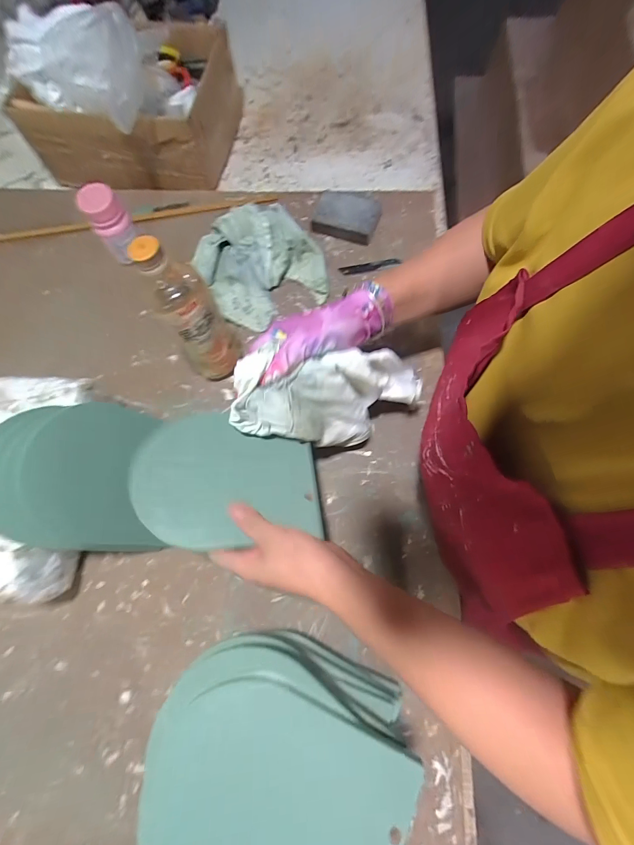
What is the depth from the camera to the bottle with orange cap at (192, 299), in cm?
41.5
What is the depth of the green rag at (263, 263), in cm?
52.1
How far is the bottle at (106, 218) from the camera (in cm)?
52.5
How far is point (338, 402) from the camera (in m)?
0.36
